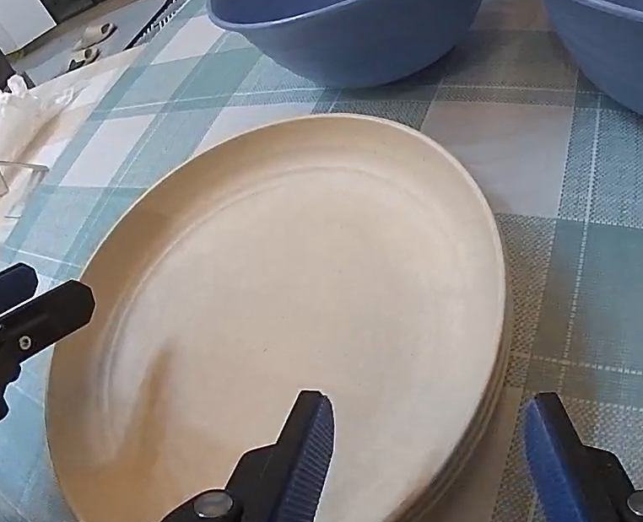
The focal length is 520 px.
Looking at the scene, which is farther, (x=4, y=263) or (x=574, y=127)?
(x=4, y=263)

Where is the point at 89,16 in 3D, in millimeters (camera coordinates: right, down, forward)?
(-1412, -1389, 2563)

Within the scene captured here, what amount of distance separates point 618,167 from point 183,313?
0.218 metres

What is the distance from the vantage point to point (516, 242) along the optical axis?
209 millimetres

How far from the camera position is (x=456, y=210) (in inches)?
7.63

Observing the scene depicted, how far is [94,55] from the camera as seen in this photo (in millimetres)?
2086

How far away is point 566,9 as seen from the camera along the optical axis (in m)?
0.164

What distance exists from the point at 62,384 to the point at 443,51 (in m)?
0.260

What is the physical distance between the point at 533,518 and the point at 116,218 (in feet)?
1.025

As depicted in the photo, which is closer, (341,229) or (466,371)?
(466,371)

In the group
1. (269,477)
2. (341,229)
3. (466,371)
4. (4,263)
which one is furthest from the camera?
(4,263)

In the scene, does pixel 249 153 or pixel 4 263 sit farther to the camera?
pixel 4 263

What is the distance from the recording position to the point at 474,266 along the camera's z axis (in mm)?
182

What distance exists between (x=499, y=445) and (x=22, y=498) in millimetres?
273

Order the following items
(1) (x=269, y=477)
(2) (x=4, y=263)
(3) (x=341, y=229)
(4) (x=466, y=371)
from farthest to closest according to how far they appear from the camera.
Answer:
(2) (x=4, y=263)
(3) (x=341, y=229)
(4) (x=466, y=371)
(1) (x=269, y=477)

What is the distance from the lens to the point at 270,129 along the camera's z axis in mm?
250

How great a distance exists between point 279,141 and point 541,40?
0.551ft

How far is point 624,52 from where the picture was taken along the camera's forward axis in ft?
0.526

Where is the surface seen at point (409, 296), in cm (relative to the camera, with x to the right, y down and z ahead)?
(3.5, 1.4, 20.3)

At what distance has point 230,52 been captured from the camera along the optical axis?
41.1cm

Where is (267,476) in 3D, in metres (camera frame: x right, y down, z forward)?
(-0.011, 0.038, 0.087)

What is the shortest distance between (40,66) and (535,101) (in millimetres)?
2985

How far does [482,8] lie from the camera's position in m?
0.312
